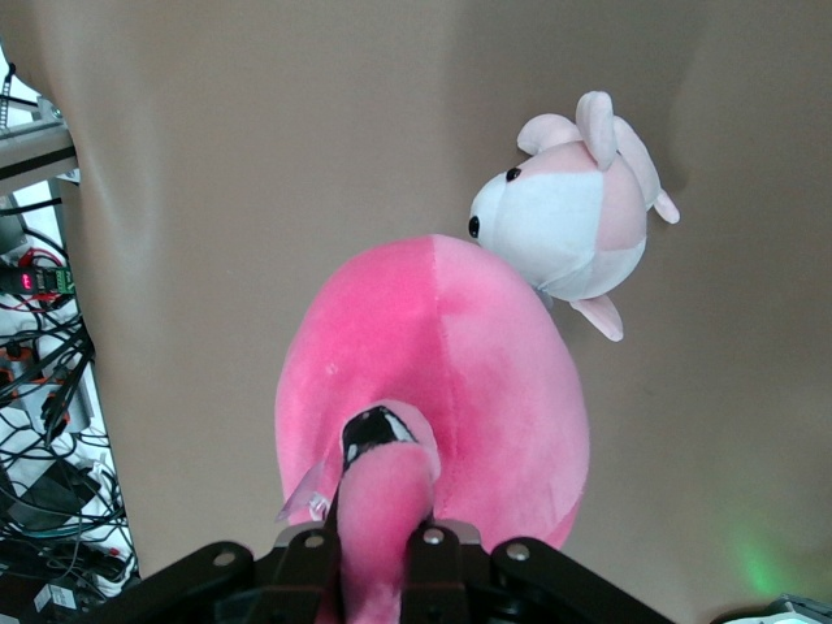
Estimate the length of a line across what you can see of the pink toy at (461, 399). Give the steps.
Actual size ≈ 11.1 cm
Opposite edges: (283, 481), (567, 351)
Size in pixels = √((567 − 283)² + (481 − 351)²) = 312 px
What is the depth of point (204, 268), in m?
0.552
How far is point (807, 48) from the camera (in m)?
0.368
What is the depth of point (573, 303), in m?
0.337
